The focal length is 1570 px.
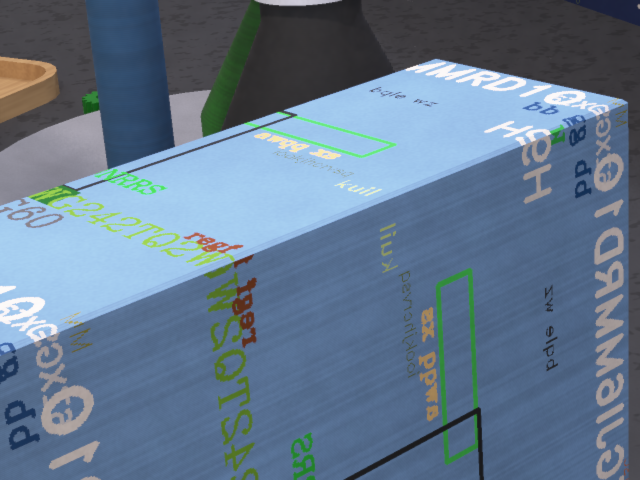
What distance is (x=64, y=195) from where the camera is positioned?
0.988ft

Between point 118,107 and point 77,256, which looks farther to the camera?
point 118,107

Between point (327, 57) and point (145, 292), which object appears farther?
point (327, 57)

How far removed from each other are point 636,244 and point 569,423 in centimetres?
34.8

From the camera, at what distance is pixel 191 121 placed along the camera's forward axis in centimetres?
85.1

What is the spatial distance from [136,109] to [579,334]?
0.424ft

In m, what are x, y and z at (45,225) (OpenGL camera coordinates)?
(-0.050, 0.003, -0.287)

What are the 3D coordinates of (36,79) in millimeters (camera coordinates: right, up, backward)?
(-170, 96, -942)

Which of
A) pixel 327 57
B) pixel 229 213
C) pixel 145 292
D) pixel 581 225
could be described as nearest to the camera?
pixel 145 292

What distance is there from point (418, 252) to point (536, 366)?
0.162 feet

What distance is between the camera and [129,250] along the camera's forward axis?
0.273m

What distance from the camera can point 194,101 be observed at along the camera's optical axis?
2.844ft

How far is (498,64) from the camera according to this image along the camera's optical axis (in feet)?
3.108

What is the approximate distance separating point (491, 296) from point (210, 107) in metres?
0.191

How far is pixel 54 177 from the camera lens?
787 millimetres

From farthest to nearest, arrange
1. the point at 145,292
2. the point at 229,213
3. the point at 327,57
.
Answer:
the point at 327,57 > the point at 229,213 > the point at 145,292

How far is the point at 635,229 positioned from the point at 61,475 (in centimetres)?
48.0

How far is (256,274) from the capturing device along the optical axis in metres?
0.271

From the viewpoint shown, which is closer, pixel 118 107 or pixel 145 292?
pixel 145 292

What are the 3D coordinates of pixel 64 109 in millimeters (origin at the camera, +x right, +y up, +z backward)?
(-151, 77, -929)

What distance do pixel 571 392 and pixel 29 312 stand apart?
137 mm

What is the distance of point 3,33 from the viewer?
3.643ft

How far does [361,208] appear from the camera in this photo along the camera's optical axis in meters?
0.285
